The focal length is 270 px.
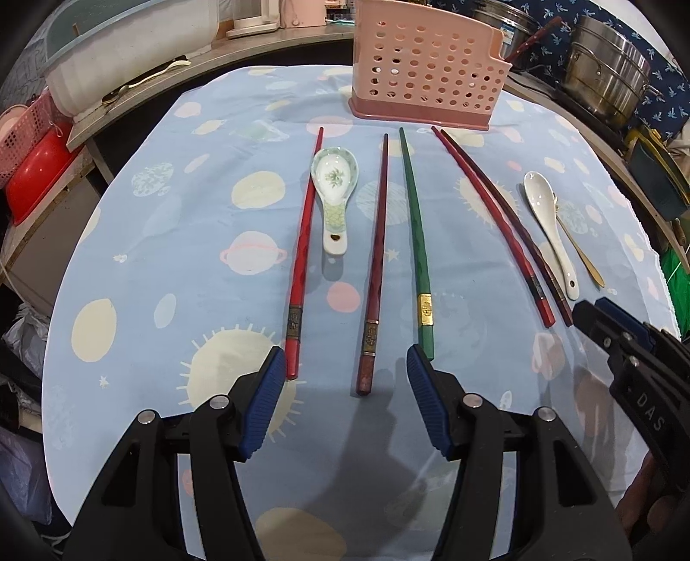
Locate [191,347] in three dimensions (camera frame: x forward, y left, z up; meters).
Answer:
(0.134, 0.090, -0.039)

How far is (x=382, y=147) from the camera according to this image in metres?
0.233

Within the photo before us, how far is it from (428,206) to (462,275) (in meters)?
0.064

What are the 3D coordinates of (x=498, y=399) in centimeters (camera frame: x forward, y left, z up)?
(12.5, -8.9, -6.9)

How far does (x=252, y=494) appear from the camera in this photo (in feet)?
0.316

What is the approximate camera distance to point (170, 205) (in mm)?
188

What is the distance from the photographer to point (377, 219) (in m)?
0.186

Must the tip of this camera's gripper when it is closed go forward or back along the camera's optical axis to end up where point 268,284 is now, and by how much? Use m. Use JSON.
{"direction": "forward", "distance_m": 0.028}

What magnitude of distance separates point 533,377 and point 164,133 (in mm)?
455

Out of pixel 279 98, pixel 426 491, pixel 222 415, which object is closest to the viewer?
pixel 222 415

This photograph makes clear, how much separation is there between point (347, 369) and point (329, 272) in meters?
0.060

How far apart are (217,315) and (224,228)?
0.069m

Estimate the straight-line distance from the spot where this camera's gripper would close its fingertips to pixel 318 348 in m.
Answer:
0.017

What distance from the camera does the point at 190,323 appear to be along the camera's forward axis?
0.464 feet

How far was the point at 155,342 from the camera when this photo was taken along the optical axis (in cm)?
13.3

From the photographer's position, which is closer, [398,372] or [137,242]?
[398,372]

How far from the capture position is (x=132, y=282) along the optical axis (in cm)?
15.2

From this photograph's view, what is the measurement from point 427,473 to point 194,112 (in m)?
0.452

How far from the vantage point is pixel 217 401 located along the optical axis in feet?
0.238

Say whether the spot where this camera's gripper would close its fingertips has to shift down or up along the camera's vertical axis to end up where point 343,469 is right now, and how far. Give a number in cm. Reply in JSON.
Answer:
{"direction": "down", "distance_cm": 5.9}

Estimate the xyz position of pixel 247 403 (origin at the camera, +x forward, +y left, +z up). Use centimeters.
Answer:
(7.6, 3.2, -4.0)

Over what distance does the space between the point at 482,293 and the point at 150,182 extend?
12.30 inches

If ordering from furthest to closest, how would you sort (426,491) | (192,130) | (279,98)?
(279,98), (192,130), (426,491)

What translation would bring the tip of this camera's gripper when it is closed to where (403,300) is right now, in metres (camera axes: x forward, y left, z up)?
(0.026, -0.035, 0.023)

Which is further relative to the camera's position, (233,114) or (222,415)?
(233,114)

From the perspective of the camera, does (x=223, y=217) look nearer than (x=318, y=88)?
Yes

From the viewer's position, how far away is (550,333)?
0.145 meters
